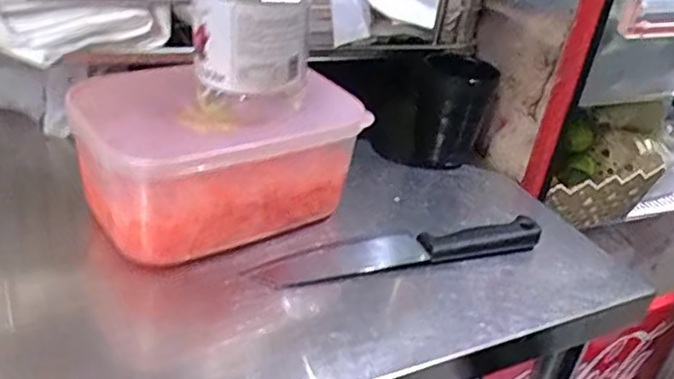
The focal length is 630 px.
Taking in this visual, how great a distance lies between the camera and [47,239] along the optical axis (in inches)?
24.37

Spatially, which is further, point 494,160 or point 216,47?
point 494,160

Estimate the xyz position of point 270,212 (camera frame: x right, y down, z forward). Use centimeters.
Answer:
(-5.5, 1.9, 51.3)

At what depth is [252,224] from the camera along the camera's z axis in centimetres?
50.8

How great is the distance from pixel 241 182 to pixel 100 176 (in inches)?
3.93

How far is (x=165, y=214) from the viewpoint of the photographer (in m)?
0.457

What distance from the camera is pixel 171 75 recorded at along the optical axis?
55.5 centimetres

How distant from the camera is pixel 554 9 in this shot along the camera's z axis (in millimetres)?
620

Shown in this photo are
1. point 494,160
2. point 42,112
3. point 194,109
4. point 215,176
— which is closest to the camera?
point 215,176

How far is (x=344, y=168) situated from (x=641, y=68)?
429mm

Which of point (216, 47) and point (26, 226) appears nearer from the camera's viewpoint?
point (216, 47)

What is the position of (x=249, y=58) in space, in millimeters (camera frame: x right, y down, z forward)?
(-65, -97, 465)

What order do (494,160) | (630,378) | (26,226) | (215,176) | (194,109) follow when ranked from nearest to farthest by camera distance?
(215,176) < (194,109) < (26,226) < (494,160) < (630,378)

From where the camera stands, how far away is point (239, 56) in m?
0.465

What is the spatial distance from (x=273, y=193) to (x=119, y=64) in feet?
0.651

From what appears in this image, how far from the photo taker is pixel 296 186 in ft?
1.693

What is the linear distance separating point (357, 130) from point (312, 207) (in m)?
0.079

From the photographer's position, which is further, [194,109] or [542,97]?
[542,97]

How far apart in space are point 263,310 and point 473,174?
0.317m

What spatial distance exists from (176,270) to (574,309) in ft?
1.053

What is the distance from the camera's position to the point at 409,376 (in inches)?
17.33

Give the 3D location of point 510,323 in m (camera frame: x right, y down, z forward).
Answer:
(0.133, 0.103, 0.480)

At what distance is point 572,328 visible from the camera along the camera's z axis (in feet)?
1.666
